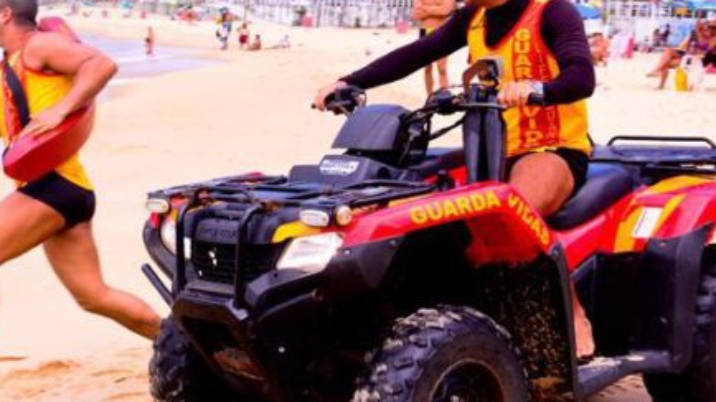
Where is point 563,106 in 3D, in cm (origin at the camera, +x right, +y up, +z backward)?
(73, 34, -483)

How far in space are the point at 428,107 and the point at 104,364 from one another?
2.53 metres

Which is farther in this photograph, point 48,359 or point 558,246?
point 48,359

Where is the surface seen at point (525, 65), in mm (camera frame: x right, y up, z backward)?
(601, 490, -4888)

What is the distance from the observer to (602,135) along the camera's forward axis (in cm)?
1533

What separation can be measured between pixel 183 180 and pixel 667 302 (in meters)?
8.08

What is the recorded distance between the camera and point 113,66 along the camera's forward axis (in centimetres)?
532

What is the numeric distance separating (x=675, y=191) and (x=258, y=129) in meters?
11.9

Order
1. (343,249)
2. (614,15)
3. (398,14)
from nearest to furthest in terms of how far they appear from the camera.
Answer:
(343,249)
(614,15)
(398,14)

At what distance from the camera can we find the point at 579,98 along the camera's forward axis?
4.56 meters

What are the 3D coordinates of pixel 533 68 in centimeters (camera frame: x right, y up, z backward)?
(63, 48, -488)

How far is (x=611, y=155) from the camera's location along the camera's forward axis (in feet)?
18.3

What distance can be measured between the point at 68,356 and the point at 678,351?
3050 millimetres

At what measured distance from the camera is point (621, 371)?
4.72m

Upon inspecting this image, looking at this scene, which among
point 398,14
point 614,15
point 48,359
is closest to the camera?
point 48,359

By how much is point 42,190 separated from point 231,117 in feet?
43.7

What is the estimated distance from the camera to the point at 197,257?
414 centimetres

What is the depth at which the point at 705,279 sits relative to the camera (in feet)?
16.5

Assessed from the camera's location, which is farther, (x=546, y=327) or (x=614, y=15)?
(x=614, y=15)

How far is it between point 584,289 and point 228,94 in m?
19.0

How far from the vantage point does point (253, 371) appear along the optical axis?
13.5ft

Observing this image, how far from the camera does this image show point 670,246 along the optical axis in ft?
15.9

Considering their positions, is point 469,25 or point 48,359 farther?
point 48,359
